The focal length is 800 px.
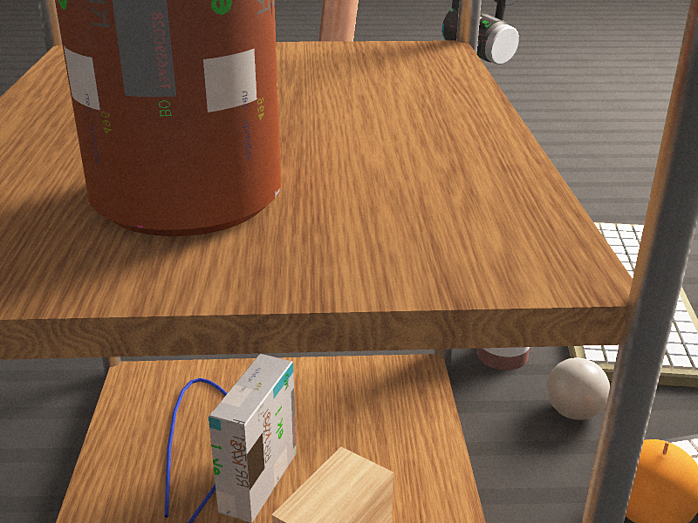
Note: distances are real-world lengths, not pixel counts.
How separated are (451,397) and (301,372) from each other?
5.22 inches

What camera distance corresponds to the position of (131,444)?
626mm

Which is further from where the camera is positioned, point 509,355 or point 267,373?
point 509,355

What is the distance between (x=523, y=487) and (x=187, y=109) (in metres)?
0.437

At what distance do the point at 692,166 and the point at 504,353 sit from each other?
500 mm

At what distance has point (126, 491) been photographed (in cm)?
58.4

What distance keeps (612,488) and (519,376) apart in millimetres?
424

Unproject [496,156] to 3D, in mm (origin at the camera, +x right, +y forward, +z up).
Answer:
(72, 396, 52)

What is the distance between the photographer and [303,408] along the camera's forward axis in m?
0.665

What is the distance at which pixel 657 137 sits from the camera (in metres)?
1.265

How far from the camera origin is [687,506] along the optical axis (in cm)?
54.6

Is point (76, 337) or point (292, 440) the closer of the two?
point (76, 337)

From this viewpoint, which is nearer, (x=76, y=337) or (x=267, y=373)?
(x=76, y=337)

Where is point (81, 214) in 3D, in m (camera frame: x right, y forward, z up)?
(-0.112, 0.337, 0.020)

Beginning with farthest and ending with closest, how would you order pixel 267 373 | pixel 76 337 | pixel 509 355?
pixel 509 355
pixel 267 373
pixel 76 337

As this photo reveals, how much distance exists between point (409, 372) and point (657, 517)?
0.236m

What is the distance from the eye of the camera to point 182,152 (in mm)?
298

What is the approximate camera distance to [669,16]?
1996mm

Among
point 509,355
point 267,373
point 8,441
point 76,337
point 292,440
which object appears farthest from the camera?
point 509,355

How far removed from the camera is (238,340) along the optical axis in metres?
0.277

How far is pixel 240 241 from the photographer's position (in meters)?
0.318

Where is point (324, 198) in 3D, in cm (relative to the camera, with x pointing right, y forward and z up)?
(-1.1, 35.3, 2.8)

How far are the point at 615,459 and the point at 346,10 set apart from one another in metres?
0.773
